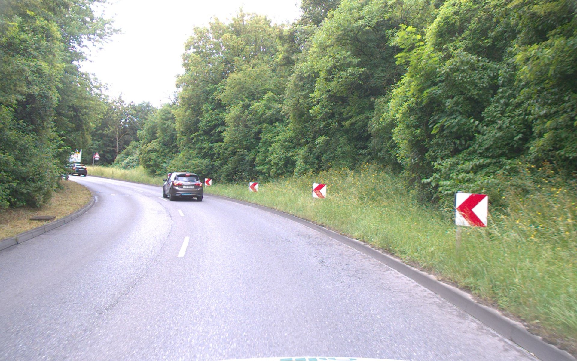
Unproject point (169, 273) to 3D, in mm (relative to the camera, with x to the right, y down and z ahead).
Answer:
(-1981, 1459, 7749)

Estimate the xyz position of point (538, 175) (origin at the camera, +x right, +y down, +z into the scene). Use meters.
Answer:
(5.36, -0.03, 10.60)

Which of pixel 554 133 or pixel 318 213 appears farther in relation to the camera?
pixel 318 213

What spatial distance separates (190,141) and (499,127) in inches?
1557

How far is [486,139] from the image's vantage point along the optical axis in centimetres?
1201

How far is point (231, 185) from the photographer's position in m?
33.8

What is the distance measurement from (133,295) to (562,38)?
792 cm

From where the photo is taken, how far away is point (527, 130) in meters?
11.2

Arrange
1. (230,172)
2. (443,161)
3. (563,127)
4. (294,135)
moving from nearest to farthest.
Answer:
(563,127) < (443,161) < (294,135) < (230,172)

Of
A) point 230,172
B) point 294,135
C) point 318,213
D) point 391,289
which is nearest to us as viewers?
point 391,289

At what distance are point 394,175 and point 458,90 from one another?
4.82m

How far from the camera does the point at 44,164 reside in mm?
14909

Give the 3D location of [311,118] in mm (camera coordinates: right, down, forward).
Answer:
(1026, -3246, 27878)

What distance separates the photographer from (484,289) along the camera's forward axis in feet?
18.8

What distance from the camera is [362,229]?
11408 mm

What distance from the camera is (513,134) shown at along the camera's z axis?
35.7 feet

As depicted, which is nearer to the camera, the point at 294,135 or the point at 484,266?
the point at 484,266

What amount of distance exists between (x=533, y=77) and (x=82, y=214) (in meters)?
14.8

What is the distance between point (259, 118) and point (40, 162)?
1944 centimetres

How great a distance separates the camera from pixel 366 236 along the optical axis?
10.8 metres

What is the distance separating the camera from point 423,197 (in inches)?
583

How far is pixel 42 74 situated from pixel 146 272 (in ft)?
32.4

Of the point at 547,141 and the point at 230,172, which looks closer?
the point at 547,141
